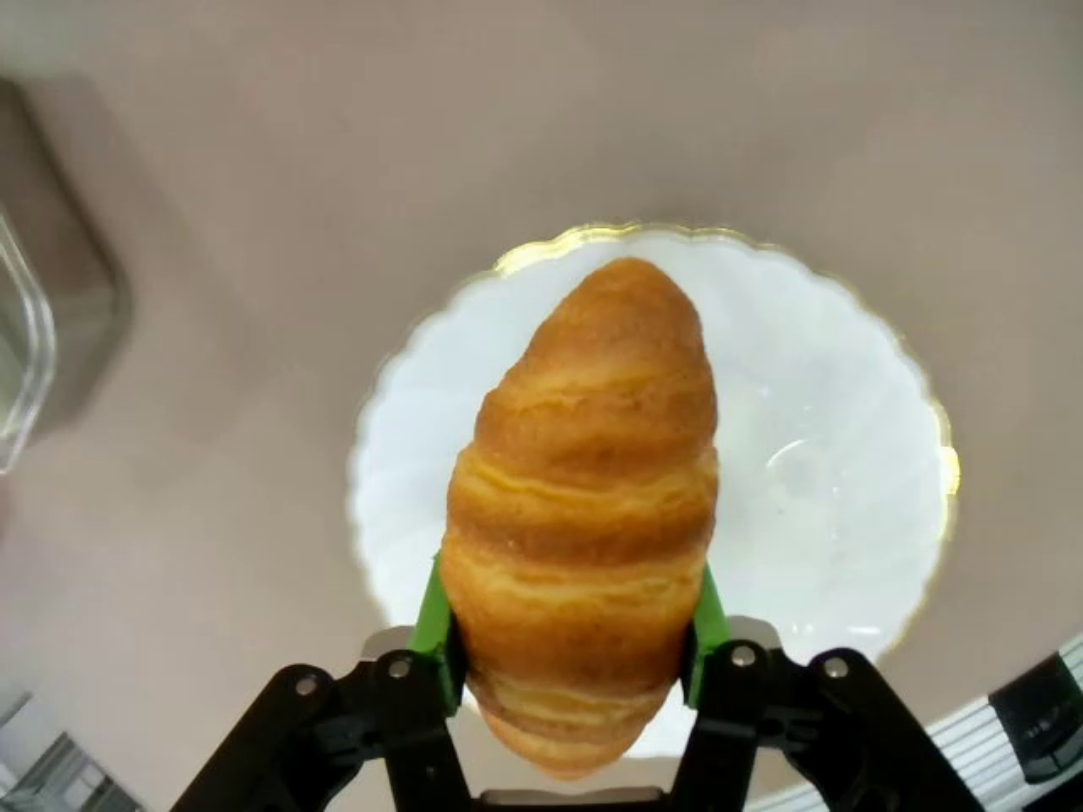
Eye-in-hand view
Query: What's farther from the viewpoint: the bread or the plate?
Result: The farther one is the plate.
